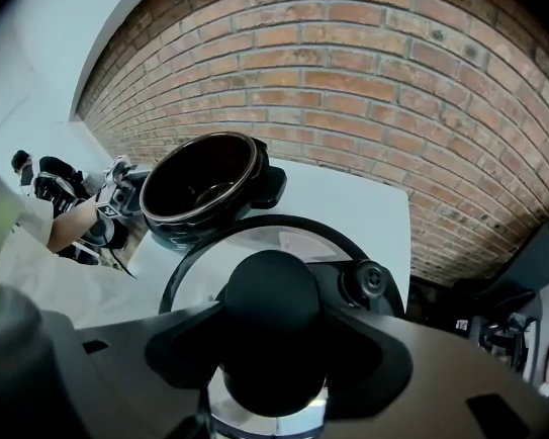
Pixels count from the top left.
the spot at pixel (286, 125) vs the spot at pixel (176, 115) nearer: the spot at pixel (286, 125)
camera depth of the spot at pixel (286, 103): 39.7 cm
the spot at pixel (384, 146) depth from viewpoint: 37.1 cm
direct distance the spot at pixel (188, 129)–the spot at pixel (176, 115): 9.2 cm
